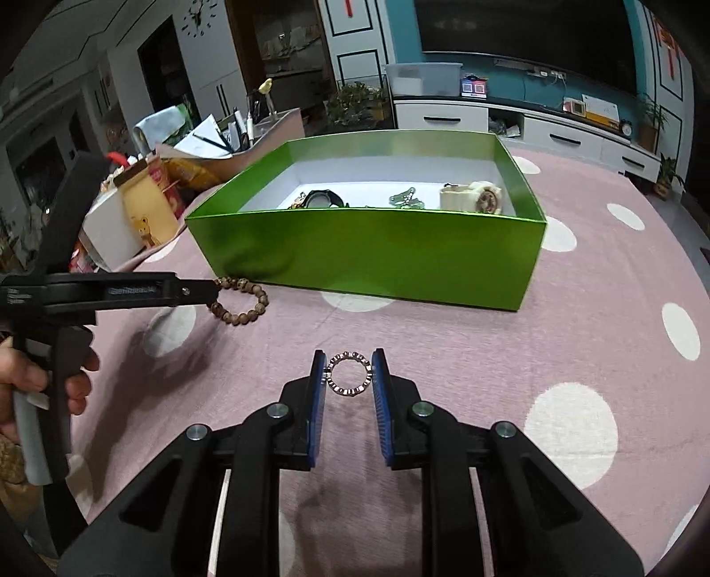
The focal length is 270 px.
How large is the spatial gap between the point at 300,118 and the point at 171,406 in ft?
1.740

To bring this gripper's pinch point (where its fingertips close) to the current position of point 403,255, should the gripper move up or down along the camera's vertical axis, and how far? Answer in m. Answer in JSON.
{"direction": "up", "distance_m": 0.057}

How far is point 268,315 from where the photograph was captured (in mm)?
208

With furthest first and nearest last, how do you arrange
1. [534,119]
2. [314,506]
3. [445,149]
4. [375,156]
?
[534,119]
[375,156]
[445,149]
[314,506]

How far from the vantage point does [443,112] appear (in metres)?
1.367

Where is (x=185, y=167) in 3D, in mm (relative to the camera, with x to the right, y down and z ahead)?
(-287, -209, 376)

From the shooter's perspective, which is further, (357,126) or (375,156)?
(357,126)

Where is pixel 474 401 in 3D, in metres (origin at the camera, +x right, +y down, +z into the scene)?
(0.069, 0.063, 0.133)

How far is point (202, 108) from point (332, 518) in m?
3.371

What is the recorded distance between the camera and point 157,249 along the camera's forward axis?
337mm

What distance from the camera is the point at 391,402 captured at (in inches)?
3.21

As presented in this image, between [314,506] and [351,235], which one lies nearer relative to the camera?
[314,506]

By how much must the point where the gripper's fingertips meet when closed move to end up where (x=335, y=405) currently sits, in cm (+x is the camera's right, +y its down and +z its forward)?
(-1.0, 3.1, 1.9)

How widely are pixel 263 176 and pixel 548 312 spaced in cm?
32.6

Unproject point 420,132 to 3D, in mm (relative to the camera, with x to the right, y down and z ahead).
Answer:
(81, -183, 277)

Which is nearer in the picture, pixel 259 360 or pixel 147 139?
pixel 259 360

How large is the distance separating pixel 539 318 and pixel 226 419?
0.735 ft

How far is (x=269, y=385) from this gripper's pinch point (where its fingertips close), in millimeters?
69

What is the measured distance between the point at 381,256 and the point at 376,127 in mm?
1724

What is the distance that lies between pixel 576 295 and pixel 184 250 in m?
0.439

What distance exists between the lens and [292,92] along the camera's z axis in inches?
103.29

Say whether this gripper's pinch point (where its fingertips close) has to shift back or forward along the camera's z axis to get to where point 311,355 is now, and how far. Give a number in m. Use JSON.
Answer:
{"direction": "forward", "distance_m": 0.046}

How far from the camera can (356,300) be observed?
0.203 metres

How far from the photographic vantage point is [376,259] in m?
0.175

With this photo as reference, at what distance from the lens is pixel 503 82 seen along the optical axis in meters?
1.256

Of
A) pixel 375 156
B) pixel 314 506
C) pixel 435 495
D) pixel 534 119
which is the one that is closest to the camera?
pixel 435 495

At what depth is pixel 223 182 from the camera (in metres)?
0.454
